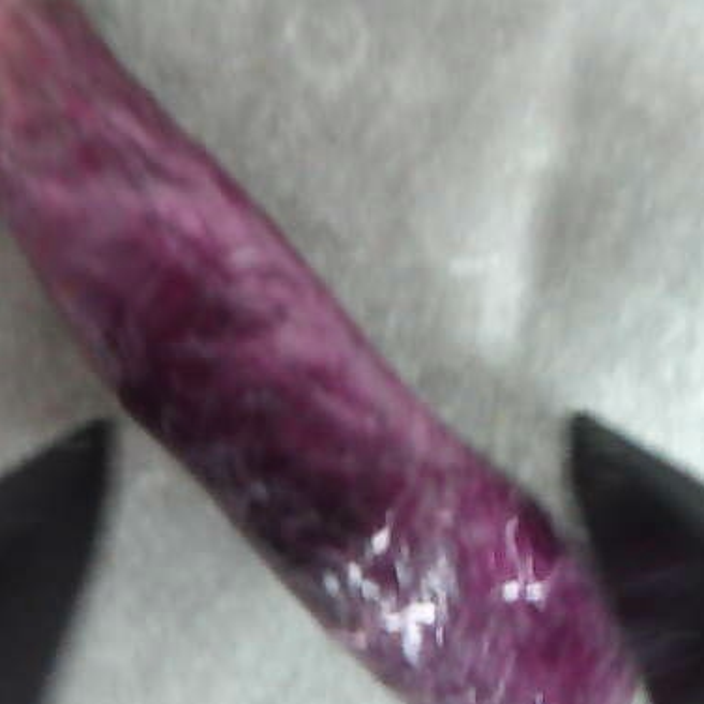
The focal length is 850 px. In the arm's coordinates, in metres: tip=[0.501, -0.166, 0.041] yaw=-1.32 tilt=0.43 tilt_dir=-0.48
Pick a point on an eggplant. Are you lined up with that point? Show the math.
Eggplant: at (272, 382)
Spot straight below the gripper: (339, 440)
Offset right in the image ≈ -0.014 m
Offset up in the image ≈ 0.012 m
Image right, in the arm's axes = (cos(yaw), sin(yaw)) = (cos(-1.32), sin(-1.32)) = (0.248, -0.969)
Image up, in the arm's axes = (-sin(yaw), cos(yaw)) = (0.969, 0.248)
Move = offset right × image right + offset up × image up = -0.014 × (0.248, -0.969) + 0.012 × (0.969, 0.248) = (0.008, 0.017) m
New position = tip + move = (0.501, -0.166) + (0.008, 0.017) = (0.509, -0.149) m
Length of the move = √(0.008² + 0.017²) = 0.019 m
Lined up (within 0.02 m)? 0.019 < 0.02, so yes
